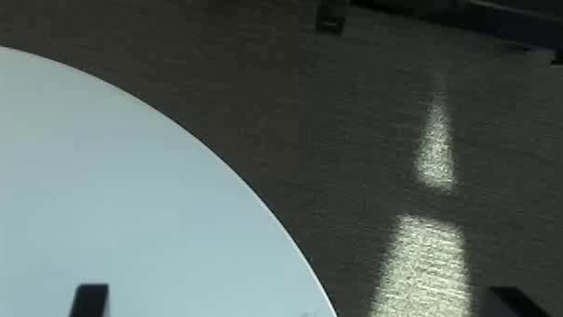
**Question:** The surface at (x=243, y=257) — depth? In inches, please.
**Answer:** ~27.4 in

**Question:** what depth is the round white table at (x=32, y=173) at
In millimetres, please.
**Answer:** ~696 mm

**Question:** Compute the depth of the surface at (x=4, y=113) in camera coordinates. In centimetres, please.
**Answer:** ~69.1 cm

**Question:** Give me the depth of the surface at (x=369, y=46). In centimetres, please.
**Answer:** ~139.0 cm

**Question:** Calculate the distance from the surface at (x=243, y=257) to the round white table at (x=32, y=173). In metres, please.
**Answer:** ~0.239 m

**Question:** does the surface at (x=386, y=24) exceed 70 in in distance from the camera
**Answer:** No

